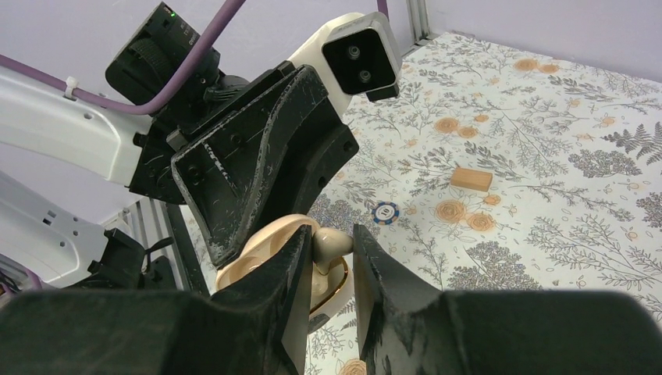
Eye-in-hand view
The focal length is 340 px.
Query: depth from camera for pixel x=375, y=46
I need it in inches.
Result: about 8.2 in
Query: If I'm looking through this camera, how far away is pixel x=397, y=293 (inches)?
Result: about 3.0 in
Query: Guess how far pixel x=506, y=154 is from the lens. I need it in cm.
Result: about 48.8 cm
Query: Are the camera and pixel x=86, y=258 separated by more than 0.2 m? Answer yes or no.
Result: yes
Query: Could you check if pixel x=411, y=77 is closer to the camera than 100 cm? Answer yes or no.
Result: yes
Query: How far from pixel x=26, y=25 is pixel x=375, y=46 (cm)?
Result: about 58.0 cm
